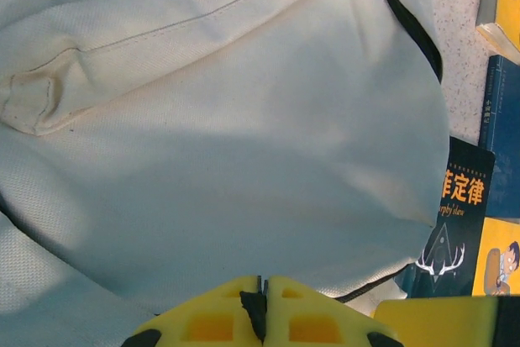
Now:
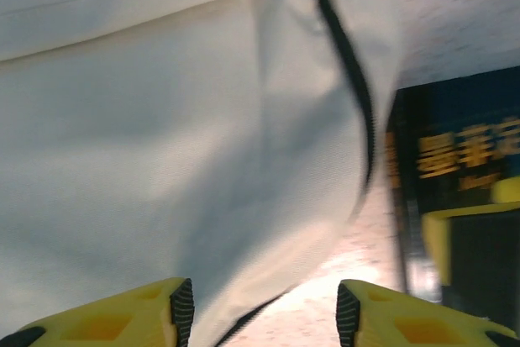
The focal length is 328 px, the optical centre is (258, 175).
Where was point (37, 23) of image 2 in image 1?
[56, 28]
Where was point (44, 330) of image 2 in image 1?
on the gripper
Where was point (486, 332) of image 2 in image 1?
on the gripper
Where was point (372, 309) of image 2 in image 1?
on the gripper
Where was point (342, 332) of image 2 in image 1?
on the gripper
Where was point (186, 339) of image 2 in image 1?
on the gripper
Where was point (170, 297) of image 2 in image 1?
on the gripper
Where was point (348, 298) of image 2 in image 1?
on the gripper
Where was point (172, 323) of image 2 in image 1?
on the gripper
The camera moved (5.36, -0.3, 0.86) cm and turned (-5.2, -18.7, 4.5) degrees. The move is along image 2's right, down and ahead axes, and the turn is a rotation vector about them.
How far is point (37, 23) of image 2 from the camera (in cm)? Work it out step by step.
Match in image 1: (56, 28)
Lens distortion: small
Without the rotation = (56, 28) rotated by (5.2, 18.7, -4.5) degrees = (167, 25)
Parallax in x = 167 − 37 = 130 px
Pixels from centre = 167 − 258 = -91 px
Depth = (focal length × move right − pixels from centre × move ahead) ÷ parallax = (328 × 5.36 − (-91) × 0.86) ÷ 130 = (1758.08 − (-78.26)) ÷ 130 = 1836.34 ÷ 130 = 14.1 cm
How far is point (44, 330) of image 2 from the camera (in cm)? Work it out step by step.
Match in image 1: it moves with the camera, so can't triangulate
Depth by eye ≈ 6.3 cm
